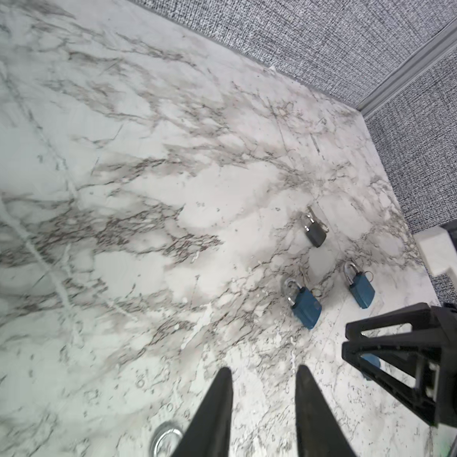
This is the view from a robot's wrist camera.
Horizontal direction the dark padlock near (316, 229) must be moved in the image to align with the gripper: left.
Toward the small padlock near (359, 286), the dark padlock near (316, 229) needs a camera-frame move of 7.0 cm to the right, 8.4 cm down and 0.8 cm forward.
